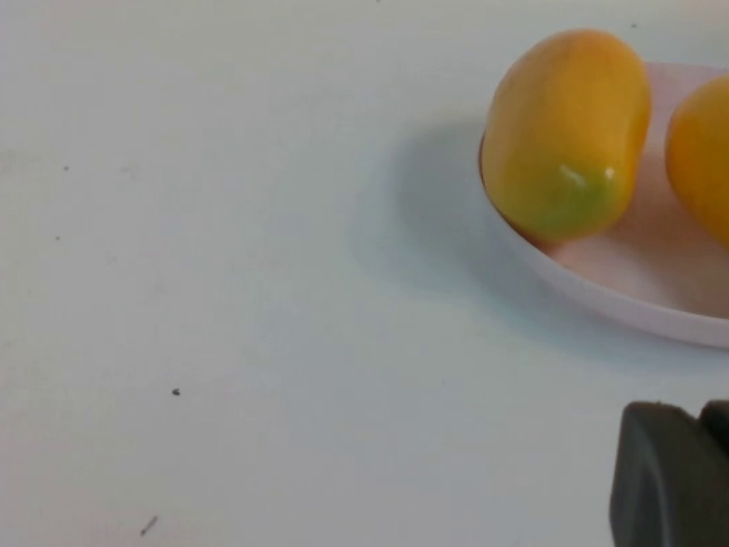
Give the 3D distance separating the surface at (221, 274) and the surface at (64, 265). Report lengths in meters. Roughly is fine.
Around 0.07 m, point to point.
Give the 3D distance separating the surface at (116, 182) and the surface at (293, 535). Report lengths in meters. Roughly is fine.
Around 0.21 m, point to point.
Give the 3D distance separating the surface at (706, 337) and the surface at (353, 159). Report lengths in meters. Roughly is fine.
Around 0.18 m, point to point.
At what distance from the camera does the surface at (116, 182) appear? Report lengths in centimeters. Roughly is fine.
It's 38 cm away.
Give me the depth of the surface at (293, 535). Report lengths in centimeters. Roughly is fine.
It's roughly 24 cm from the lens.
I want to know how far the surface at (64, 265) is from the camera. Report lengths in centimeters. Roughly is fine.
The camera is 34 cm from the surface at (64, 265).
